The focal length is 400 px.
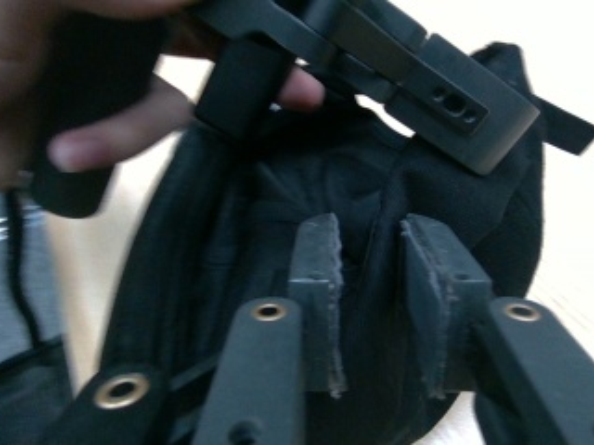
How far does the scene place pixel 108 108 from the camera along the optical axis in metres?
0.133

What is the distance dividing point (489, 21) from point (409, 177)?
1.320ft

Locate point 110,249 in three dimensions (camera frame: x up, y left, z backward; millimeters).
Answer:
(-15, 101, -231)

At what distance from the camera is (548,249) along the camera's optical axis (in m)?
0.199

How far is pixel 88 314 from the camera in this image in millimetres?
203

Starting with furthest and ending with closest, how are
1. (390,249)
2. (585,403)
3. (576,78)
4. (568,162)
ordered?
(576,78) > (568,162) > (390,249) > (585,403)

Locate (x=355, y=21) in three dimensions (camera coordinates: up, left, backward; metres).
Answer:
(0.037, -0.011, -0.073)

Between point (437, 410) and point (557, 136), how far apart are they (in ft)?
0.355

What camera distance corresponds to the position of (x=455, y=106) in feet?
0.288

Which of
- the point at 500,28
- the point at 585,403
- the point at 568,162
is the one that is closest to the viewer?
the point at 585,403

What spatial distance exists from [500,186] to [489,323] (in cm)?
5.3

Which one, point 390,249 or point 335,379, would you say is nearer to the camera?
point 335,379

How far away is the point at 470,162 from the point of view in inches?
3.68

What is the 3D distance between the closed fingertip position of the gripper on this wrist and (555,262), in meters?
0.140

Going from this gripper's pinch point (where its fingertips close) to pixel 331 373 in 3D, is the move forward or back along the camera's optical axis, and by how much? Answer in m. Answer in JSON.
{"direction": "back", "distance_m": 0.036}

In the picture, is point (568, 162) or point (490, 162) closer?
point (490, 162)

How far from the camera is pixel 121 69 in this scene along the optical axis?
12.7 centimetres

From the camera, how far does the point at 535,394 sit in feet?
0.158

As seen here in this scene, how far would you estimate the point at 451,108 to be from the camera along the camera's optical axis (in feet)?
0.288

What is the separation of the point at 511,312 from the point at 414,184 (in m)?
0.047

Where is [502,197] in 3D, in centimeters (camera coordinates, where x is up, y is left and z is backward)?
(0.7, -5.6, -10.5)

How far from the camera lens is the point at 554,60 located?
0.337 metres

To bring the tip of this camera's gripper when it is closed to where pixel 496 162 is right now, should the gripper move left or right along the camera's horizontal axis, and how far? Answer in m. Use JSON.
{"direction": "right", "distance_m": 0.029}

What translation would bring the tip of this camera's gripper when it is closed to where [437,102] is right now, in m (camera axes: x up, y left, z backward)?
(0.033, -0.011, 0.025)

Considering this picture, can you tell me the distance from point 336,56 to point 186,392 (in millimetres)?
63

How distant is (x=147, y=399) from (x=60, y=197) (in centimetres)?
11.5

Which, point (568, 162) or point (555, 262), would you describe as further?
point (568, 162)
